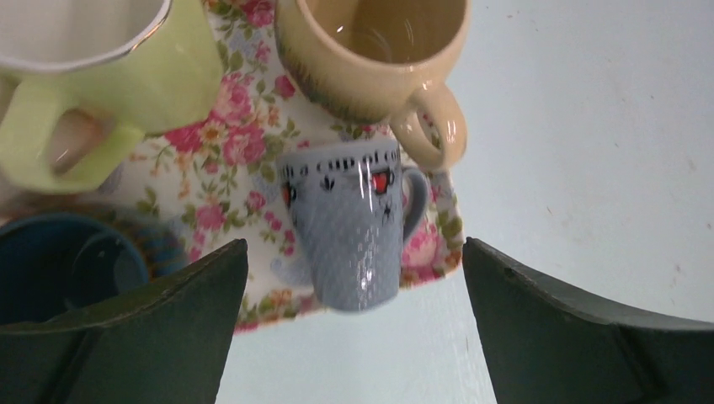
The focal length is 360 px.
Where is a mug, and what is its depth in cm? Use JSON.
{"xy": [340, 178], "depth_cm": 17.4}
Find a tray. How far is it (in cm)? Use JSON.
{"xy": [197, 177], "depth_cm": 22.9}
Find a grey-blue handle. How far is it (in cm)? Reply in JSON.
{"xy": [423, 197], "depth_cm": 24.5}
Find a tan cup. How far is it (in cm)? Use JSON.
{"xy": [350, 33], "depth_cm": 24.4}
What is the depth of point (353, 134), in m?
0.248
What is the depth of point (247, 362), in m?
0.228
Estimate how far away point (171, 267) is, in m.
0.179
